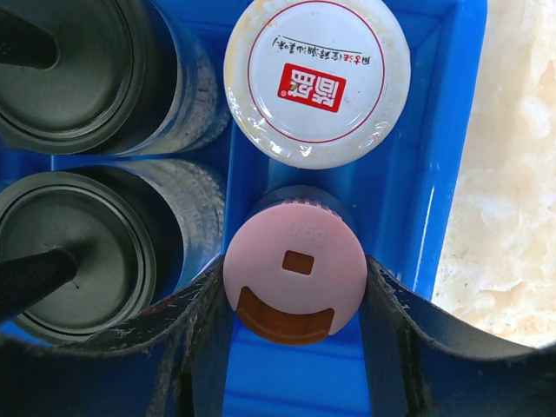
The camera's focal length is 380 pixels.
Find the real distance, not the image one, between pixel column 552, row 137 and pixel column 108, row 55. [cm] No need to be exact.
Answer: It's about 23 cm.
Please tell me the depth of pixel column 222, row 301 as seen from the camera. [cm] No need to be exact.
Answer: The camera is 11 cm from pixel column 222, row 301.
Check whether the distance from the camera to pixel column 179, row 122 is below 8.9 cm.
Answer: Nope.
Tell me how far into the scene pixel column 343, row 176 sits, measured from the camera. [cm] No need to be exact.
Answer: 22 cm from the camera.
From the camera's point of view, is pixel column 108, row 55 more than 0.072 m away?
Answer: Yep.
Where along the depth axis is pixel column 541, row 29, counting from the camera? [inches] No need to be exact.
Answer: Somewhere near 8 in.
